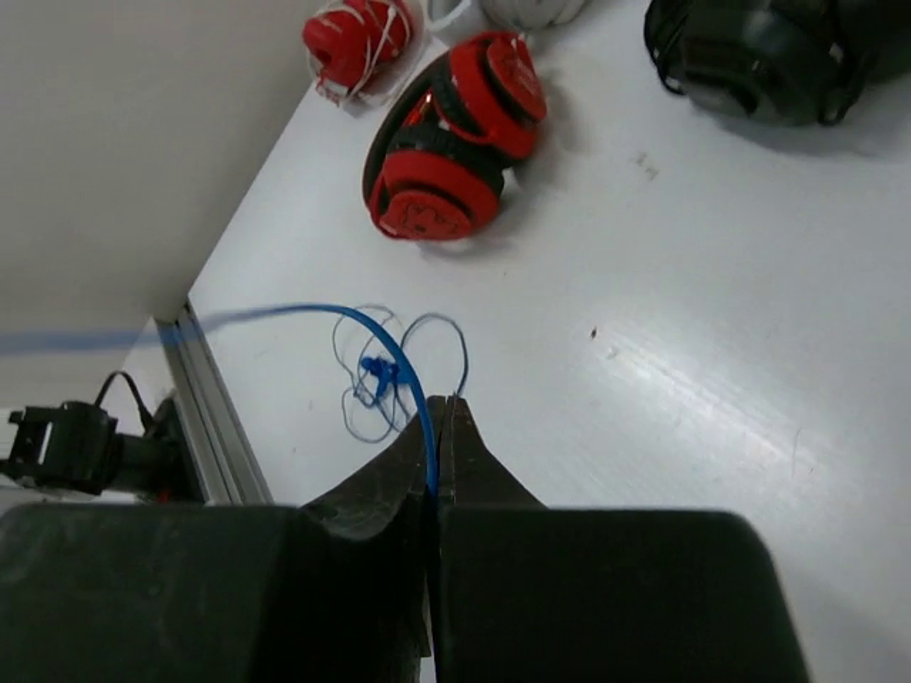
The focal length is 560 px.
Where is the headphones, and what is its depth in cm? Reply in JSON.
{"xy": [792, 63], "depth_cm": 24.2}
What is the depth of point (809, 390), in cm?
25.0
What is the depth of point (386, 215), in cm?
40.7
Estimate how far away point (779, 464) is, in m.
0.25
